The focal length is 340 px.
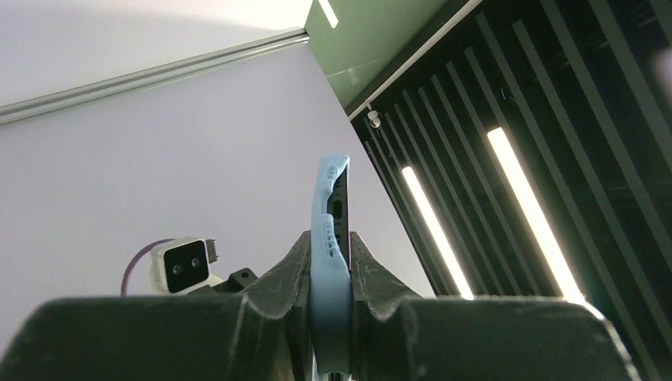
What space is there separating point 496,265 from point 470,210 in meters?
0.439

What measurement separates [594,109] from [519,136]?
412 millimetres

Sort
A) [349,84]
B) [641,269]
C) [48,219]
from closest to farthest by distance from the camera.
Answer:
[48,219], [641,269], [349,84]

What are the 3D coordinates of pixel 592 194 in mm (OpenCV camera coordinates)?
(1288, 4, 1704)

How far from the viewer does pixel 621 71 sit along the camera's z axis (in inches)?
53.92

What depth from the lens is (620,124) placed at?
142.0cm

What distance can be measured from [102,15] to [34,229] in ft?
1.492

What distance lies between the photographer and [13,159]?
0.706 m

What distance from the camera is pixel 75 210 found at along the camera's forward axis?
728 millimetres

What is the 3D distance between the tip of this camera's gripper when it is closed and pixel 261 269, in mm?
730

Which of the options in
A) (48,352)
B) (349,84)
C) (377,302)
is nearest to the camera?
(48,352)

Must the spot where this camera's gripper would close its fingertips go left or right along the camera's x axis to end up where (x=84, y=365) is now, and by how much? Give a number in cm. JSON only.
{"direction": "left", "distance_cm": 2.1}

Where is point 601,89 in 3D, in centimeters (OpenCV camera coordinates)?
(110.5, -43.9, 141.3)

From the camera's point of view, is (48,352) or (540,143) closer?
(48,352)

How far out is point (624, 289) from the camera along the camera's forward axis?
1669mm

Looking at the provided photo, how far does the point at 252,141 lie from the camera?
88.2 centimetres

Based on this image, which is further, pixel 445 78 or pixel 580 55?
pixel 445 78

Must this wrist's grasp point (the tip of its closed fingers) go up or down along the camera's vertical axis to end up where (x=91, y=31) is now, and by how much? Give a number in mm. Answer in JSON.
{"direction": "up", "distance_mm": 318}

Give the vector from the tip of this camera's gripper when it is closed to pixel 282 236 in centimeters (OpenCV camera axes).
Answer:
(-13.8, 8.8, 71.7)

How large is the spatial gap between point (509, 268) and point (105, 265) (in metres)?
2.324

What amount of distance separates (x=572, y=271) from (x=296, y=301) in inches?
86.83

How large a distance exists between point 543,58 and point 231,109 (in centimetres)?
146.1

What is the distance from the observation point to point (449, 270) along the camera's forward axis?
282.4 cm

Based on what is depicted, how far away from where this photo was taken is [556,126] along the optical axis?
1.710 meters

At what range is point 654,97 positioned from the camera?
1270 mm

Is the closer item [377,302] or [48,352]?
[48,352]

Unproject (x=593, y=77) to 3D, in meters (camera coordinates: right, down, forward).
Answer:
(1.073, -0.488, 1.410)
